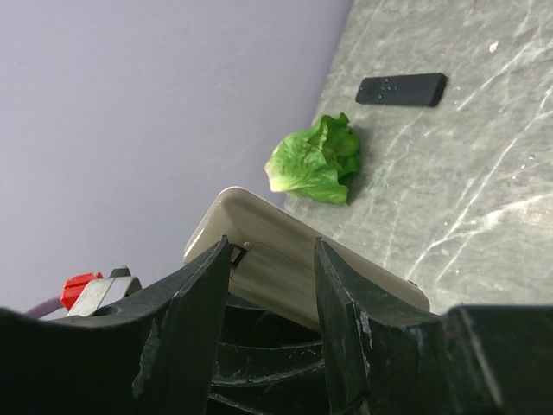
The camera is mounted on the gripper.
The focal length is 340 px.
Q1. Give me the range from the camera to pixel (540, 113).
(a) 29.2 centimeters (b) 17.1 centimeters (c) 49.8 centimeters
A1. a

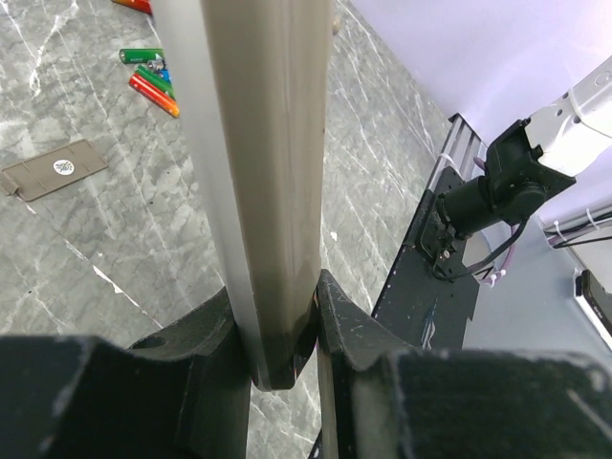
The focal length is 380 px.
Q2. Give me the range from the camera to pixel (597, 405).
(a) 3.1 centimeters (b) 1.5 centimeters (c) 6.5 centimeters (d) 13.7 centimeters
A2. a

